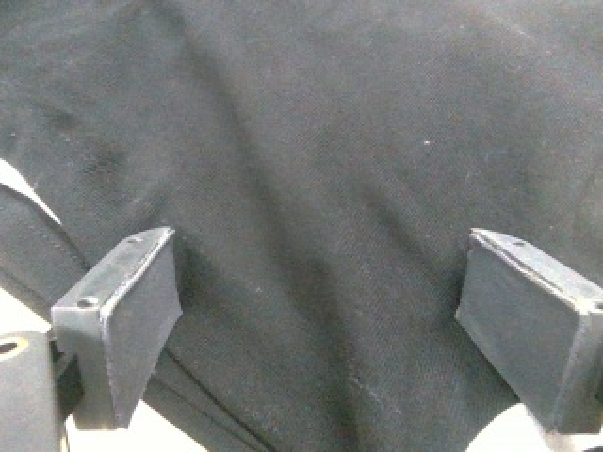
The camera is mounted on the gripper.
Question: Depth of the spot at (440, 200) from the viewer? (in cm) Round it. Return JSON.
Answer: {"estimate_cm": 13}

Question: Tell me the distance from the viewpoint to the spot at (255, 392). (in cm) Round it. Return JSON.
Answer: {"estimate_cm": 10}

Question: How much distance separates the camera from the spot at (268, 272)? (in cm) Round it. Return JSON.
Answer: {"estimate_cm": 12}

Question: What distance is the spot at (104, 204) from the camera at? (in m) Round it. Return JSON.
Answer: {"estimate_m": 0.12}

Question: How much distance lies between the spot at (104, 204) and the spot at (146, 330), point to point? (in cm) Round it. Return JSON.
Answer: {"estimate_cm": 6}

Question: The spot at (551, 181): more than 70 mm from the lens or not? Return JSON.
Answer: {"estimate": true}

